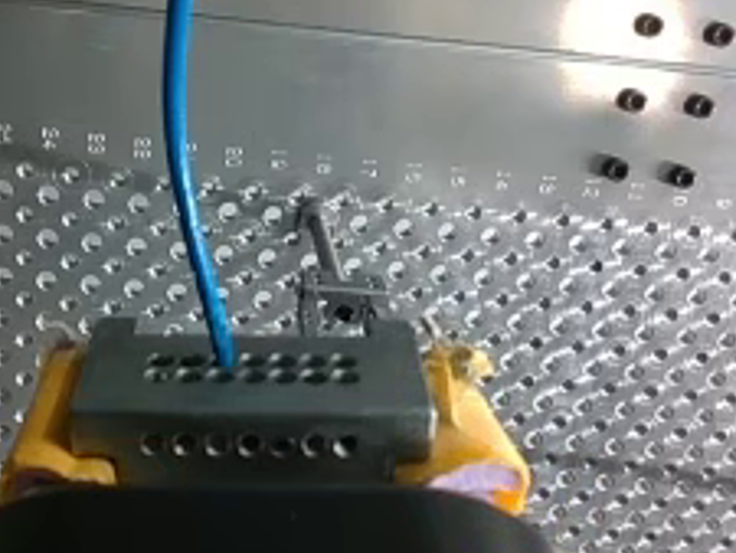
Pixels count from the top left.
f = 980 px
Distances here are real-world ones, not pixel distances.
how far apart pixel x=253, y=67 and pixel x=505, y=292
Round it.
=> 16 centimeters
What distance is pixel x=253, y=67 from the camera at? Round it.
=> 44 centimeters
For the log: distance between pixel x=175, y=256 and pixel x=672, y=135? Round it.
=> 24 centimeters
What is the depth value of pixel x=175, y=256? Round it.
=> 47 centimeters
Depth of pixel x=505, y=292 from the viewer? Round it.
=> 49 centimeters
